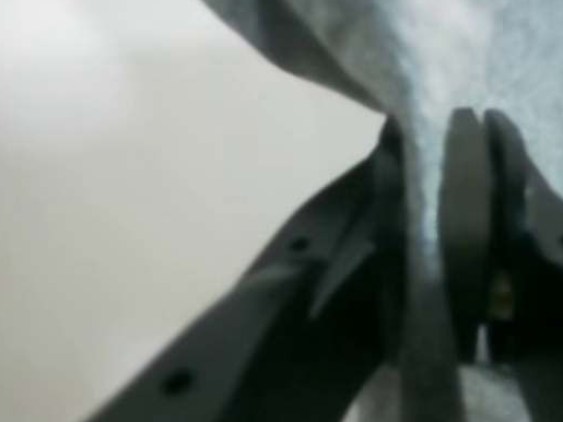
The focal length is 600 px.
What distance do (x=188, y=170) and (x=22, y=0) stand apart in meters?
0.08

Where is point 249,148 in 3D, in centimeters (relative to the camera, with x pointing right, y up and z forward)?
(-0.9, 2.0, 19.3)

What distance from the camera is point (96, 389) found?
0.19 m

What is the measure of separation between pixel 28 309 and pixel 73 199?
33 mm

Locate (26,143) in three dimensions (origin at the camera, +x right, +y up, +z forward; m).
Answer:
(-0.073, 0.021, 0.203)

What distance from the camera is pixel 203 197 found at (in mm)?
192

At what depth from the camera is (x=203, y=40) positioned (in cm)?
20.2

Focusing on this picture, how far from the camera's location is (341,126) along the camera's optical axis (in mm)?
189

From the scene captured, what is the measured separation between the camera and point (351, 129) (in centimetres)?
18.8

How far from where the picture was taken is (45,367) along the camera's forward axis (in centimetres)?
19.0

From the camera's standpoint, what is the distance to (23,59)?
20.9 centimetres

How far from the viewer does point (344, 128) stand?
0.620ft

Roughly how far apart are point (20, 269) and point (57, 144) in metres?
0.04

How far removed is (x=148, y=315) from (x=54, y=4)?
10.4cm

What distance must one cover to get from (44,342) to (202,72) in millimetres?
90

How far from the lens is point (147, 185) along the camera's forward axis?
19.6 cm

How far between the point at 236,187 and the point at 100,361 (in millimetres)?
61

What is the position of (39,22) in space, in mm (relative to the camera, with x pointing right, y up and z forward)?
(-73, 60, 211)
